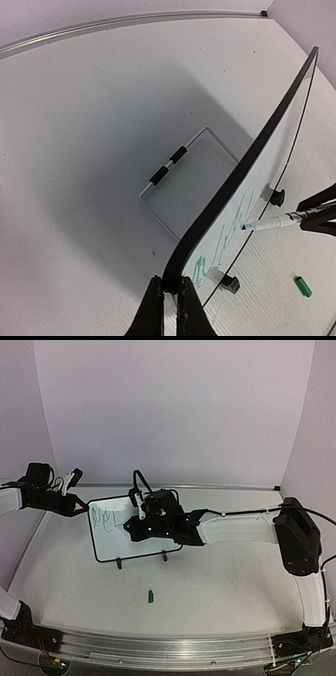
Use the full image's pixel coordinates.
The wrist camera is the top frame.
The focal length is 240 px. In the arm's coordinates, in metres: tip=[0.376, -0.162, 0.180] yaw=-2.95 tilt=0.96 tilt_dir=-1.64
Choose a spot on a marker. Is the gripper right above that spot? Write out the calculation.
Marker: at (273, 223)
Spot straight below the gripper: (120, 277)
Gap right in the image ≈ 0.101 m
Gap up in the image ≈ 0.042 m
Image right, in the arm's axes = (cos(yaw), sin(yaw)) = (cos(-2.95), sin(-2.95)) = (-0.982, -0.190)
Image up, in the arm's axes = (-sin(yaw), cos(yaw)) = (0.190, -0.982)
Move = gap right * image right + gap up * image up = 0.101 * (-0.982, -0.190) + 0.042 * (0.190, -0.982) = (-0.091, -0.060) m
New position = tip + move = (0.376, -0.162) + (-0.091, -0.060) = (0.285, -0.222) m
Length of the move = sqrt((-0.091)^2 + (-0.060)^2) = 0.109 m
Lined up (within 0.02 m)? 0.109 >= 0.02, so no
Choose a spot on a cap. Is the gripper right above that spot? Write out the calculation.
Cap: at (303, 286)
Spot straight below the gripper: (120, 277)
Gap right in the image ≈ 0.283 m
Gap up in the image ≈ -0.032 m
Image right, in the arm's axes = (cos(yaw), sin(yaw)) = (cos(-2.95), sin(-2.95)) = (-0.982, -0.190)
Image up, in the arm's axes = (-sin(yaw), cos(yaw)) = (0.190, -0.982)
Move = gap right * image right + gap up * image up = 0.283 * (-0.982, -0.190) + (-0.032) * (0.190, -0.982) = (-0.284, -0.022) m
New position = tip + move = (0.376, -0.162) + (-0.284, -0.022) = (0.092, -0.184) m
Length of the move = sqrt((-0.284)^2 + (-0.022)^2) = 0.285 m
Lined up (within 0.02 m)? 0.285 >= 0.02, so no
